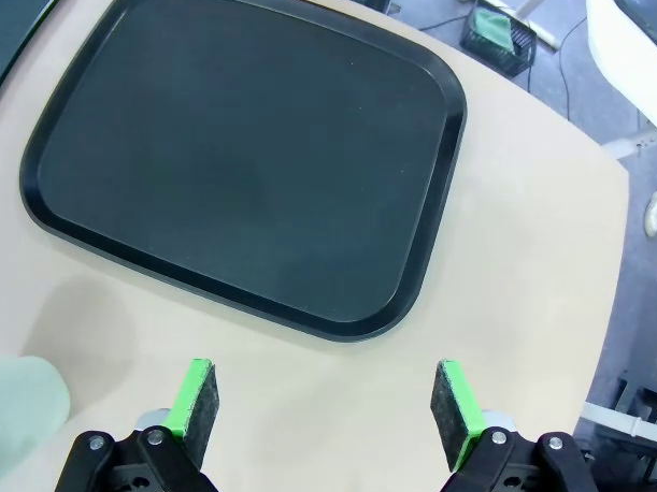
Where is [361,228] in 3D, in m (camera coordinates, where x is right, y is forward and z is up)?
(0.026, 0.300, 0.014)

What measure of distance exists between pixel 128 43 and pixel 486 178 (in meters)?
0.35

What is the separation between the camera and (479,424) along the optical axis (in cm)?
9.2

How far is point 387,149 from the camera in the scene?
12.23 inches

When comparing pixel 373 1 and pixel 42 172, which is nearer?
pixel 42 172

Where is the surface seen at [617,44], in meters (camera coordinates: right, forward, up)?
(0.441, 0.412, 0.311)

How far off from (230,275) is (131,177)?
112 millimetres

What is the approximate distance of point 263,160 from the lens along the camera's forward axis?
29.3 cm

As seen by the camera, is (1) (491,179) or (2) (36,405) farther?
(1) (491,179)

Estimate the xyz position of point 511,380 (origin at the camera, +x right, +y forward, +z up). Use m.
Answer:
(0.167, 0.312, -0.122)

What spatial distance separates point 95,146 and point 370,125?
0.23 meters

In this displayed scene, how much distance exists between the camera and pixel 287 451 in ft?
0.90

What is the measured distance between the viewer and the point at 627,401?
1301mm

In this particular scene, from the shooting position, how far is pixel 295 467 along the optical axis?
0.902 ft

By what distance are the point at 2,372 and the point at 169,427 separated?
0.644 feet

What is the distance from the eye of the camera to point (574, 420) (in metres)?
0.32

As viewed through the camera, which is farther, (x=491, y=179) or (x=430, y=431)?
(x=491, y=179)

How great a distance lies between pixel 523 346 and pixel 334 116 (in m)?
0.26

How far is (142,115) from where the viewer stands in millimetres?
280

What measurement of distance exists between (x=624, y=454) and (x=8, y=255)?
1.82 m

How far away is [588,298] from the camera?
0.34m

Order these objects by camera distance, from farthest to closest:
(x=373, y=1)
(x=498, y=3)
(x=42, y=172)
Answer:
(x=498, y=3) → (x=373, y=1) → (x=42, y=172)

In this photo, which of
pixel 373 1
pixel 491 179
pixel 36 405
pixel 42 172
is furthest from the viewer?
pixel 373 1
